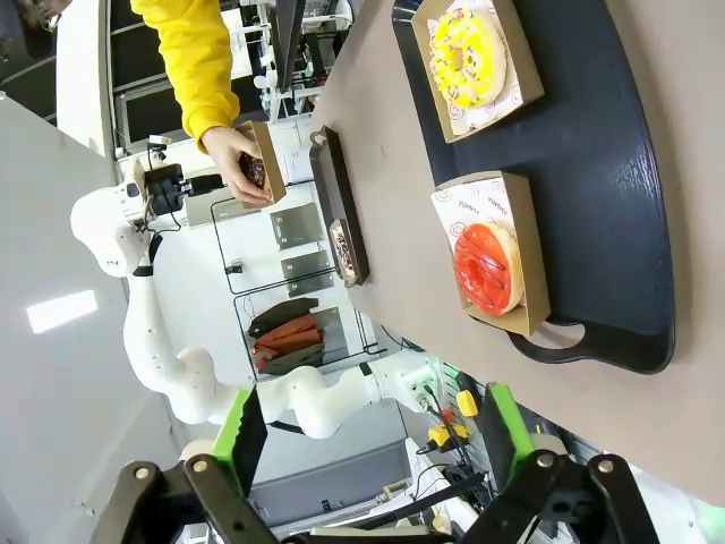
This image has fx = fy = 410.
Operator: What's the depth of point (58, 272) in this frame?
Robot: around 2.433 meters
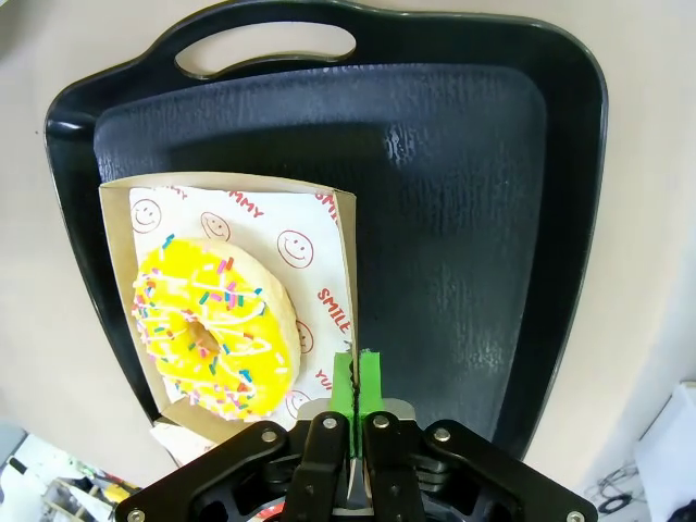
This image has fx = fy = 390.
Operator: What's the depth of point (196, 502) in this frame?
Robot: around 0.073 meters
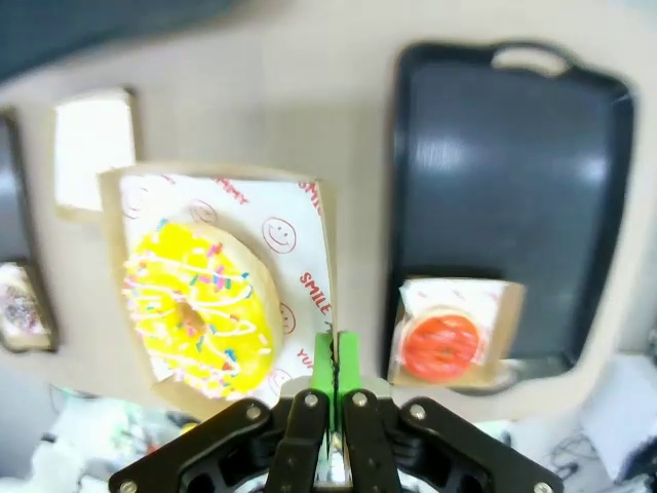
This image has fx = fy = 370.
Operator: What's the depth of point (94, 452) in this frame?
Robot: around 0.629 meters
